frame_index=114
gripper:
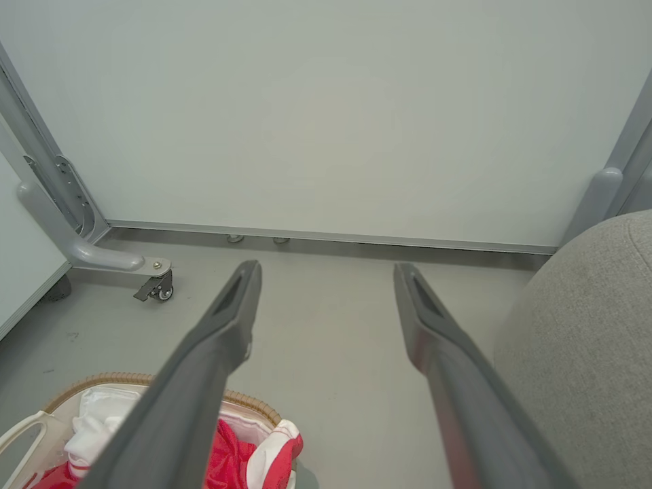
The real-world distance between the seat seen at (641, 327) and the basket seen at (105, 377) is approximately 49 cm.
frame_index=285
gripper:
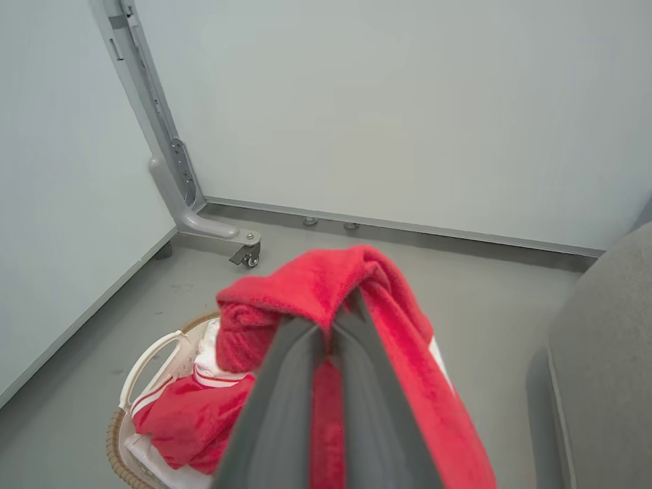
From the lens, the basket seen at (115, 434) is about 36 cm away.
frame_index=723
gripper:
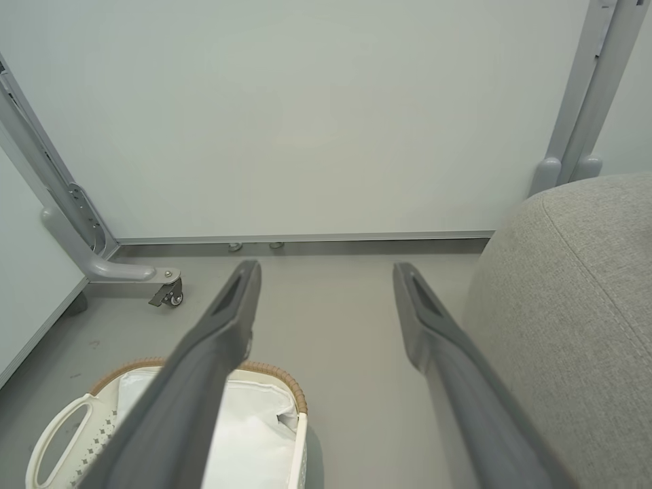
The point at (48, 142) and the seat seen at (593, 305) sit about 89 cm from each other.
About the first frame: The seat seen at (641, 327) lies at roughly 21 cm from the camera.
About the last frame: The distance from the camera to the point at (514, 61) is 49 cm.
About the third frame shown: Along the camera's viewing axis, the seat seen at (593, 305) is 25 cm out.
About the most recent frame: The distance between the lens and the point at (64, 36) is 51 cm.
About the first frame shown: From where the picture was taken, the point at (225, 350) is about 8 cm away.
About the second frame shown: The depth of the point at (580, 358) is 36 cm.
